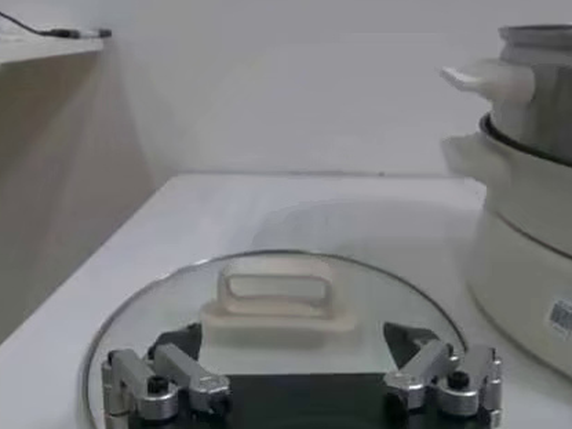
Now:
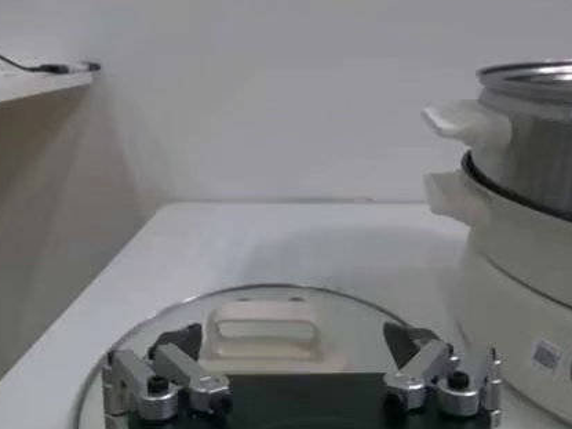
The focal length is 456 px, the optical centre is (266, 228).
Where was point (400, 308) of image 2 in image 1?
[413, 275]
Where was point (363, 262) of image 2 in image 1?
[374, 232]
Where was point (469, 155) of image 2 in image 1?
[488, 117]
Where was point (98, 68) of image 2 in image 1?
[109, 34]
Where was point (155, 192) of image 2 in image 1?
[165, 162]
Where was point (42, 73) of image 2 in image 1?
[53, 38]
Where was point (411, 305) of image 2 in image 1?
[423, 273]
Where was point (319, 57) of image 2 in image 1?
[333, 24]
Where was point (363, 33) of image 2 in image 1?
[379, 0]
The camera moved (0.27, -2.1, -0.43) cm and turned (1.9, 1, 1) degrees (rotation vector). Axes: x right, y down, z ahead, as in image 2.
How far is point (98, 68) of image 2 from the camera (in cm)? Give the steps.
Same point in image 1: (109, 34)
Lens distortion: small
Without the rotation = (109, 34) rotated by (-1.9, -1, -1) degrees = (99, 53)
Parallax in y = 53 - 68 = -15 px
Pixels from centre = 53 - 228 = -175 px
Depth = (focal length * move down - pixels from centre * move ahead) / parallax = (456 * (-2.1) - (-175) * (-0.43)) / (-15) = (-957.6 - 75.25) / (-15) = -1032.85 / (-15) = 68.9 cm
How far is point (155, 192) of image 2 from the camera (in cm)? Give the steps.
Same point in image 1: (165, 162)
Lens distortion: small
Without the rotation = (165, 162) rotated by (-1.9, -1, -1) degrees = (156, 179)
Parallax in y = 179 - 192 = -13 px
Pixels from centre = 179 - 228 = -49 px
Depth = (focal length * move down - pixels from centre * move ahead) / parallax = (456 * (-2.1) - (-49) * (-0.43)) / (-13) = (-957.6 - 21.07) / (-13) = -978.67 / (-13) = 75.3 cm
